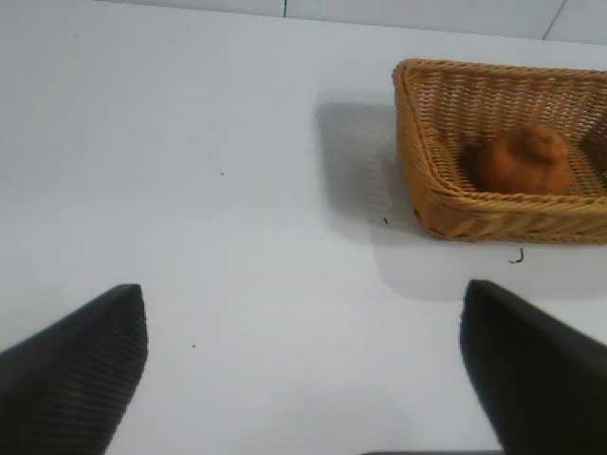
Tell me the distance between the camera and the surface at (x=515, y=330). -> Roughly 0.096 m
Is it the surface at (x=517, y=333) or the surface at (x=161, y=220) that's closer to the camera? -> The surface at (x=517, y=333)
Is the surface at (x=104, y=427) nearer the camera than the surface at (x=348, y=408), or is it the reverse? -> The surface at (x=104, y=427)
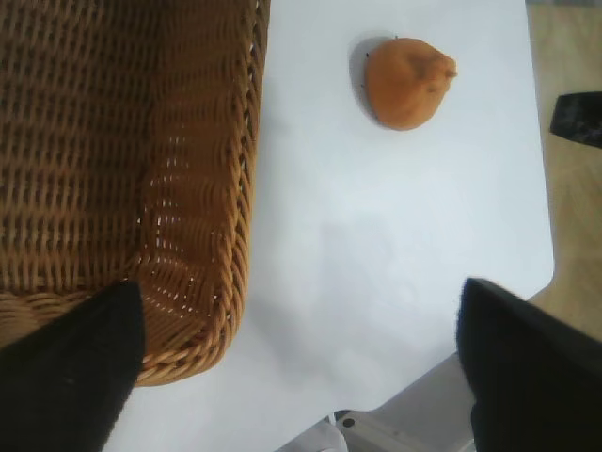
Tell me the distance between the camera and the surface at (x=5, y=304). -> Roughly 0.237 m
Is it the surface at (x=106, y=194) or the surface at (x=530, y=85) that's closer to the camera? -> The surface at (x=106, y=194)
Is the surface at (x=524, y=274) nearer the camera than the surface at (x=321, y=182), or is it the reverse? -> The surface at (x=321, y=182)
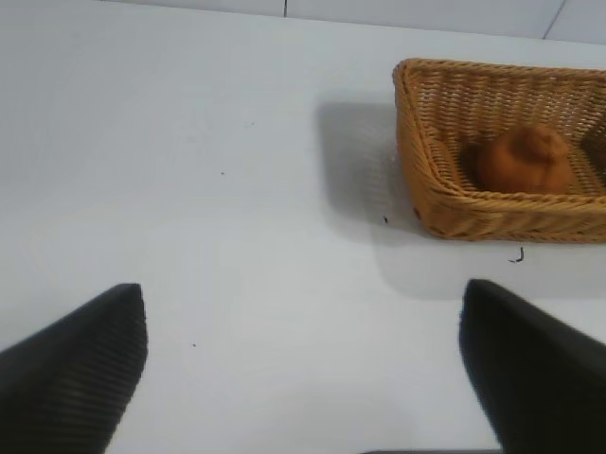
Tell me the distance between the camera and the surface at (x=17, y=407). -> Roughly 0.070 m
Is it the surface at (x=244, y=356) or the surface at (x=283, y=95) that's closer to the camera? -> The surface at (x=244, y=356)
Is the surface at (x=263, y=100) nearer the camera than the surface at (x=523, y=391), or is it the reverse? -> The surface at (x=523, y=391)
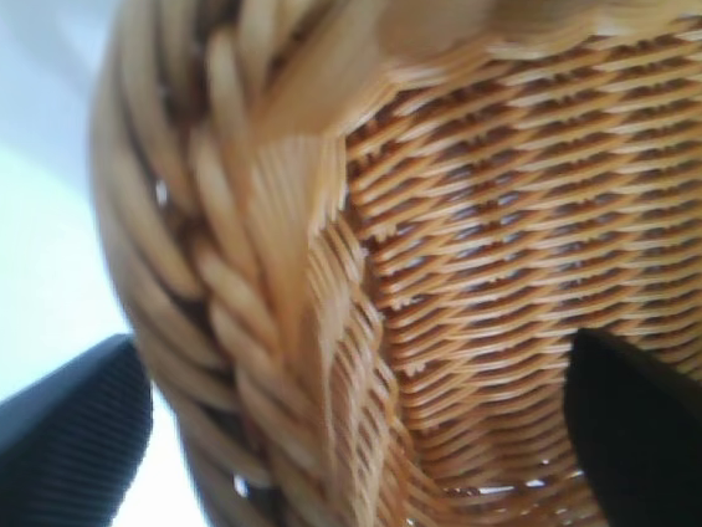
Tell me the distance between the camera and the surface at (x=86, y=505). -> Roughly 0.097 m
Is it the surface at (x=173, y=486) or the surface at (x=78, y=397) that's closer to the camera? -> The surface at (x=78, y=397)
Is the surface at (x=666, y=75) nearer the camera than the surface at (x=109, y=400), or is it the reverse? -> The surface at (x=109, y=400)
